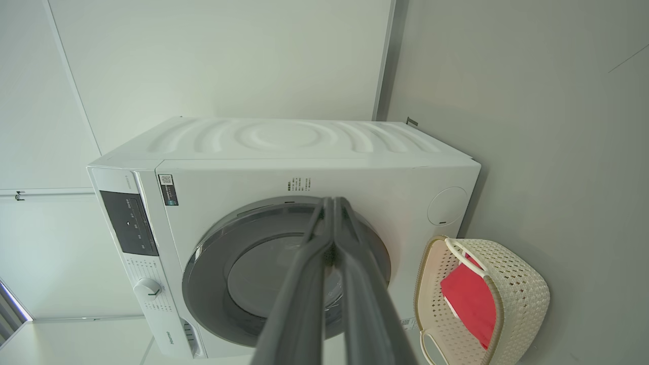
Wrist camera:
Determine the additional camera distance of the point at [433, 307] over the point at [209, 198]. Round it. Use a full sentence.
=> The front-to-back separation from the point at [209, 198] back to the point at [433, 307] is 14 cm.
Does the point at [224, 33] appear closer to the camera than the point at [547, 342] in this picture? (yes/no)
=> No
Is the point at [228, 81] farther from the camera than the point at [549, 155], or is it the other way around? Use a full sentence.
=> Comparing the point at [549, 155] and the point at [228, 81], the more distant object is the point at [228, 81].
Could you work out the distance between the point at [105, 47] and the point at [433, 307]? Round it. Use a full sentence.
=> Measured point to point, the point at [105, 47] and the point at [433, 307] are 104 cm apart.
